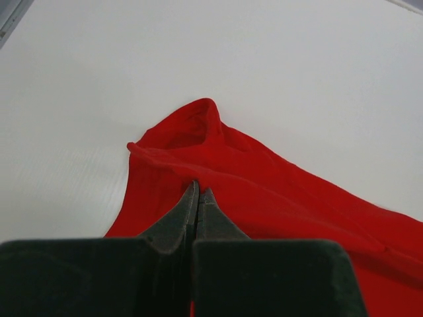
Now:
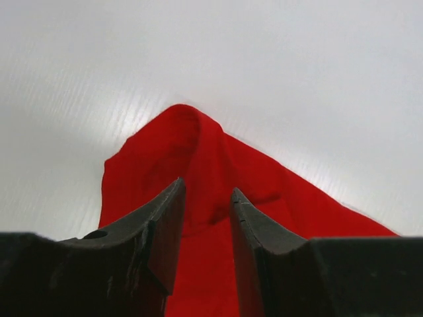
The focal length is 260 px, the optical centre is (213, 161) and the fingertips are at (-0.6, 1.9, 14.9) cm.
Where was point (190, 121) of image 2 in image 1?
[202, 114]
